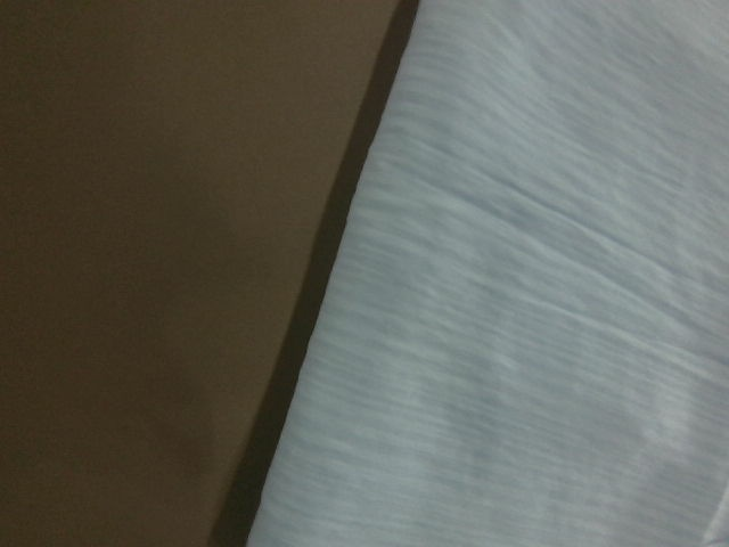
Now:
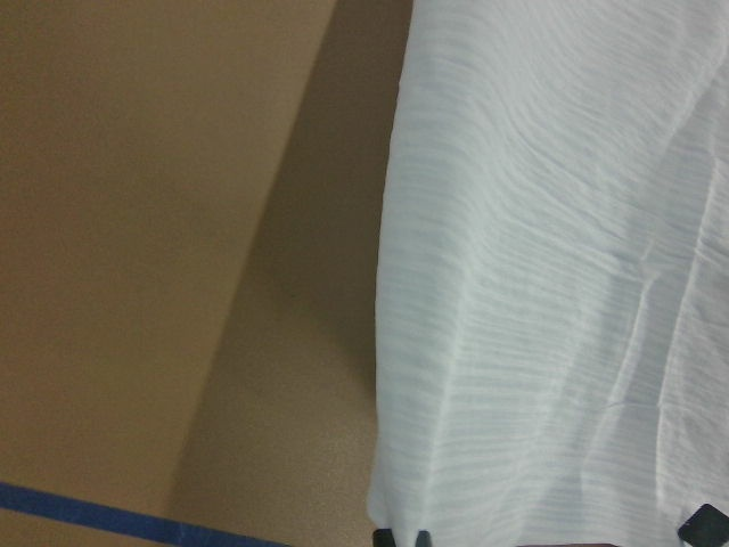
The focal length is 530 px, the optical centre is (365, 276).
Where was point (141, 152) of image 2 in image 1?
[118, 240]
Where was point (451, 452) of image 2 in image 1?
out of view
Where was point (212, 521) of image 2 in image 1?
out of view
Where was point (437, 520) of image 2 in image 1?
out of view
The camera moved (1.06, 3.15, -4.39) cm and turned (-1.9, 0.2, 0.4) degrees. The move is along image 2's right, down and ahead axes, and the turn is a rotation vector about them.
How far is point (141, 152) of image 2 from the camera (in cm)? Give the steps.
Match in image 1: (118, 240)
Lens distortion: small
With the camera's turn undone = (118, 240) rotated by (1.9, -0.2, -0.4) degrees = (115, 224)
Disparity in y = 224 - 152 = 72 px
Pixels from centre = 224 - 276 = -52 px
Depth = (focal length × move down - pixels from centre × move ahead) / disparity = (530 × 3.15 - (-52) × (-4.39)) / 72 = (1669.5 - 228.28) / 72 = 1441.22 / 72 = 20.0 cm
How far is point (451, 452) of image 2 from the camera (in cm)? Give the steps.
Match in image 1: out of view, so can't triangulate
Depth ≈ 21.6 cm
